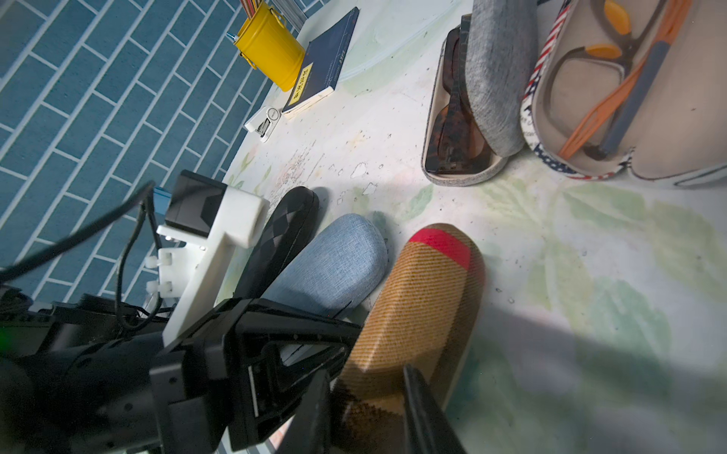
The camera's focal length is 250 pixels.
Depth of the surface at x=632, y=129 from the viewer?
12.4 cm
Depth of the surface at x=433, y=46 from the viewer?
28.6 cm
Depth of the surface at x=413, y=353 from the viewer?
9.0 cm
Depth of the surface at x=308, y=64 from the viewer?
50.5 cm
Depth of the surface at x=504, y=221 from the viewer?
16.3 cm
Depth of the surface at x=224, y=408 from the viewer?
12.6 cm
